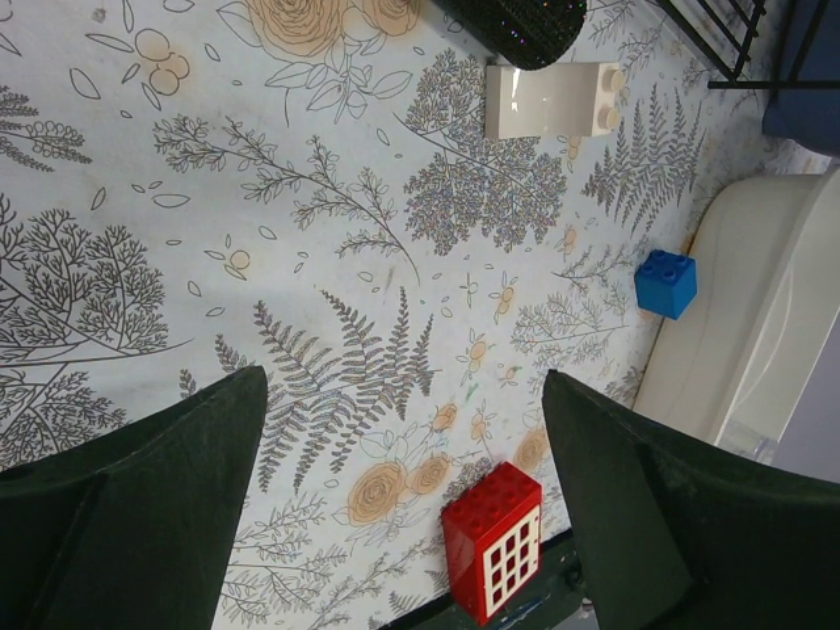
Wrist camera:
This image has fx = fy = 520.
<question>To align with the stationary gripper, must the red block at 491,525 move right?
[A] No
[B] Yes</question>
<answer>A</answer>
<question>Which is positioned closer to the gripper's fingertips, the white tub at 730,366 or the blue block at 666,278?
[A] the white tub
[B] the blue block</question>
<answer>B</answer>
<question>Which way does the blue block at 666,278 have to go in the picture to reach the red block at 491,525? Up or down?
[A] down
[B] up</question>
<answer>A</answer>
